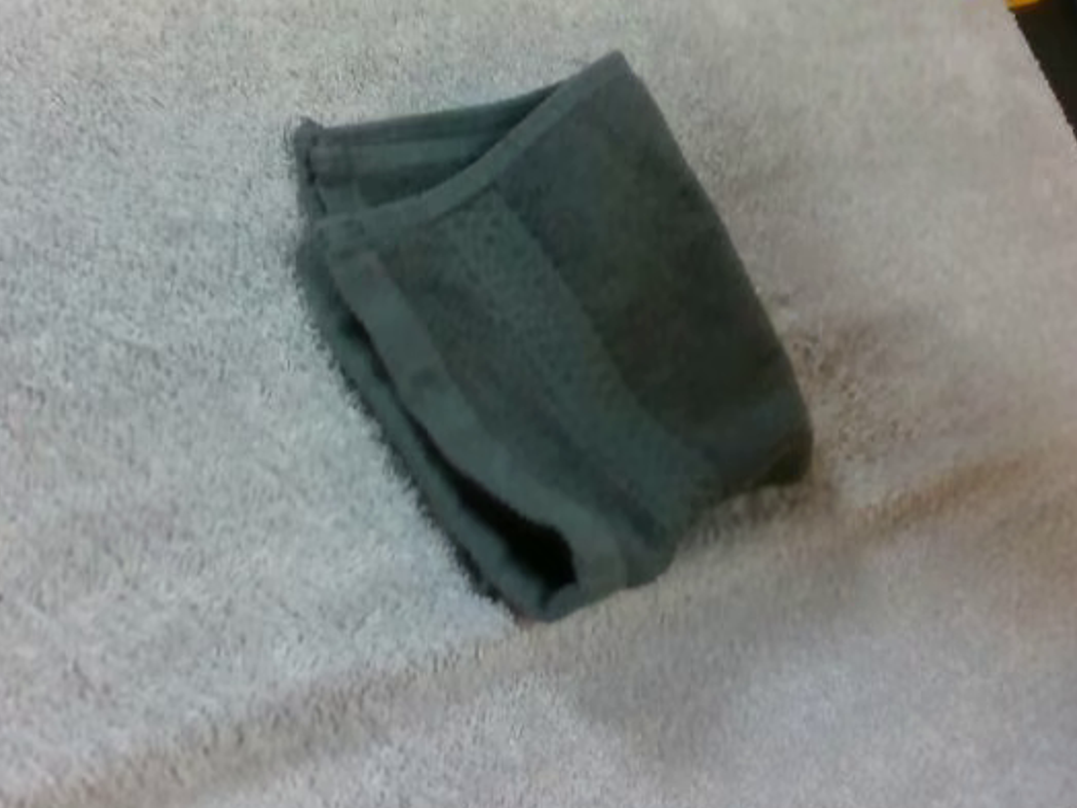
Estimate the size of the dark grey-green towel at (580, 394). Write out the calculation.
Physical size ≈ 15.3 cm
Opposite edges: (440, 114), (666, 566)
Size in the image = √((666 − 440)² + (566 − 114)²) = 505 px
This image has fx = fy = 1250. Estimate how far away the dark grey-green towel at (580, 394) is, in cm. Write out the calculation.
Depth = focal length × physical size ÷ size in the image = 1250 × 15.3 ÷ 505 = 37.9 cm
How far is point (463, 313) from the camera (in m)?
0.362
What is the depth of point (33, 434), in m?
0.299
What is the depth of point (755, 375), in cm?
41.3
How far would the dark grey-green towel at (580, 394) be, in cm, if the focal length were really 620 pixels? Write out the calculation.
Depth = focal length × physical size ÷ size in the image = 620 × 15.3 ÷ 505 = 18.8 cm
